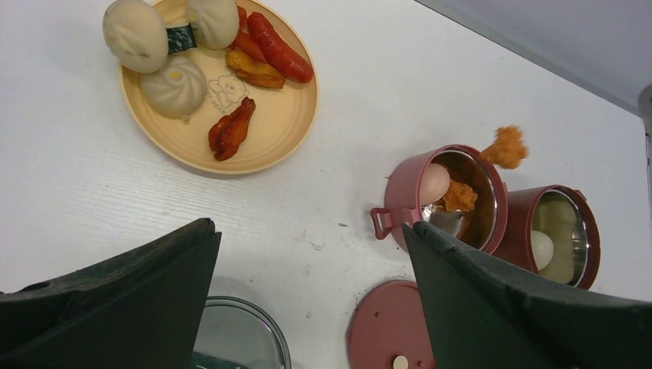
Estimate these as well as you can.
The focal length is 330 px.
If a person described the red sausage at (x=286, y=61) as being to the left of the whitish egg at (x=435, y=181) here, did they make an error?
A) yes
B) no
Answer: B)
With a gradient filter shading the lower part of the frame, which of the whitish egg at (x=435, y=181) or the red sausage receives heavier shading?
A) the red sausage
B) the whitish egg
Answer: B)
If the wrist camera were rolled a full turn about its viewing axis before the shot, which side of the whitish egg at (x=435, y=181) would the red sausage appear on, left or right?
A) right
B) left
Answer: B)
